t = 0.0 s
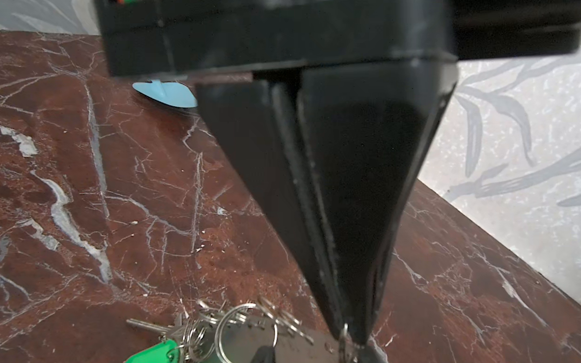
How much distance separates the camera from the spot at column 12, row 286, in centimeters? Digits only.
22.2

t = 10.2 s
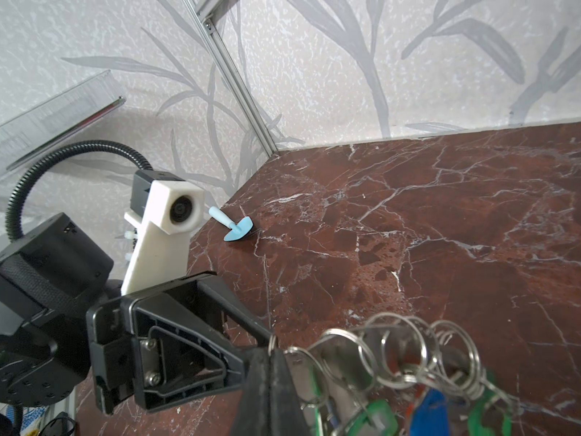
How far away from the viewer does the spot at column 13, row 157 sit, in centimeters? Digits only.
37.3

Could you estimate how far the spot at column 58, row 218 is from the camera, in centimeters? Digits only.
17.6

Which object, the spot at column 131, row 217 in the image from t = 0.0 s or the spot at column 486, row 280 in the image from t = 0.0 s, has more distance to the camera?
spot at column 486, row 280 in the image from t = 0.0 s

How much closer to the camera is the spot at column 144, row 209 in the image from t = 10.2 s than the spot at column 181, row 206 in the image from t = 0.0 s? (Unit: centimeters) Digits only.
16.2

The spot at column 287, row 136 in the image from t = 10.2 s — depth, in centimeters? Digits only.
77.5

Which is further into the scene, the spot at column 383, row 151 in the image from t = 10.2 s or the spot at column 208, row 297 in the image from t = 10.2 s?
spot at column 383, row 151 in the image from t = 10.2 s

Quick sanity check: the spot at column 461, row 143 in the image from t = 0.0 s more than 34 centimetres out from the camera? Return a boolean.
true

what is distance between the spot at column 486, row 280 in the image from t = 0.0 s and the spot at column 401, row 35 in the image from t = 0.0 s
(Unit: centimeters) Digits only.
46.8

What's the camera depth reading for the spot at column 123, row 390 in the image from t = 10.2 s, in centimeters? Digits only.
14.6

